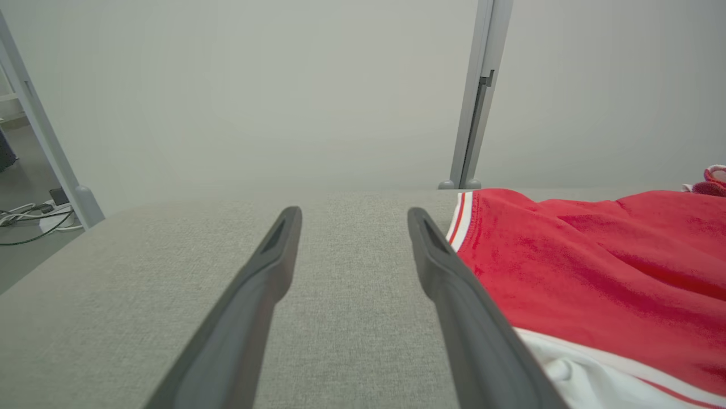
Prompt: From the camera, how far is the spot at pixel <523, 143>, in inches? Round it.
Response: 26

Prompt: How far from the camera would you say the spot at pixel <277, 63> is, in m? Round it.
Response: 0.56

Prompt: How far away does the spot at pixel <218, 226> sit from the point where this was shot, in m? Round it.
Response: 0.33

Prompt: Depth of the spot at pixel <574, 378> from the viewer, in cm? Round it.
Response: 15

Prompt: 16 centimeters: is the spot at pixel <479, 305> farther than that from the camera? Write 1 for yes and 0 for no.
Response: 0

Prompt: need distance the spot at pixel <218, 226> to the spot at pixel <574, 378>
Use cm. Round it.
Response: 35

